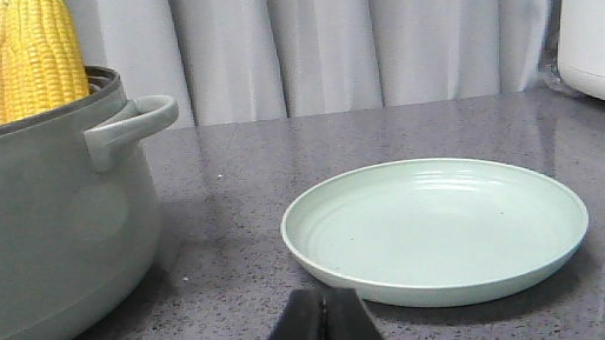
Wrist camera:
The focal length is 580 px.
In gripper-forward terms, how far away is the pot from the tips?
173 mm.
Is the white plate beyond where the jaws end up after a 100 mm advance along their pointing direction?
Yes.
How far to the left or right of where the gripper is pointing is the pot?
134 mm left.
Is the white plate to your left, gripper-wise?
No.
